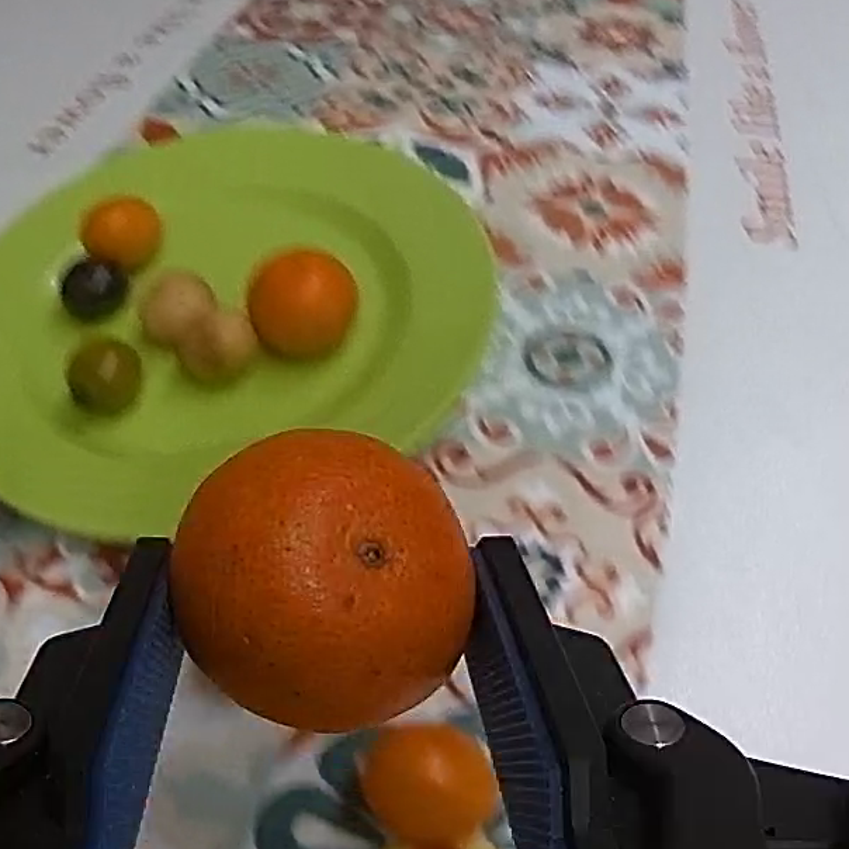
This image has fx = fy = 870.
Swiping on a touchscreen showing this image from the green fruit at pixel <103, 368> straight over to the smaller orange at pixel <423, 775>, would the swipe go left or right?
right
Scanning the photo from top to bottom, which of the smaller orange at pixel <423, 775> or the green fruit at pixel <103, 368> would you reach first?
the green fruit
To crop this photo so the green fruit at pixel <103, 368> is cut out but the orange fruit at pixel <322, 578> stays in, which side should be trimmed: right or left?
left
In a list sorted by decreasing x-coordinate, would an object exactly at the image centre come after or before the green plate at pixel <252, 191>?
before
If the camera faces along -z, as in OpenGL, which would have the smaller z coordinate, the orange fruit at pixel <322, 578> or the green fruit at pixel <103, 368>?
the green fruit
